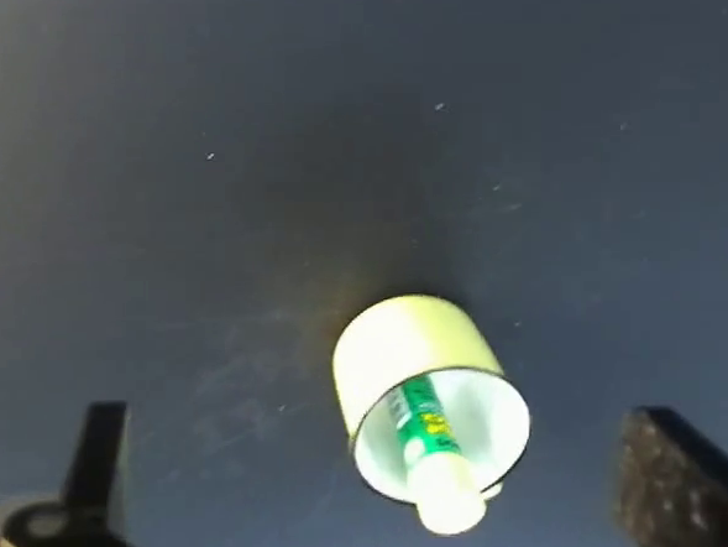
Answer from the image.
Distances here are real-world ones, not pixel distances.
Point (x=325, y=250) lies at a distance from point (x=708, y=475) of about 38.9 centimetres.
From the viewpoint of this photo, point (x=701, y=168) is 54.1 centimetres away.
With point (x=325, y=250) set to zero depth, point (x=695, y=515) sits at -37.7 centimetres.
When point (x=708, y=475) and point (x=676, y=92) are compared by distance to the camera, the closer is point (x=708, y=475).
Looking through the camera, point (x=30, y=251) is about 48.5 centimetres away.
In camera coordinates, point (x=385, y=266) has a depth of 53.3 centimetres.
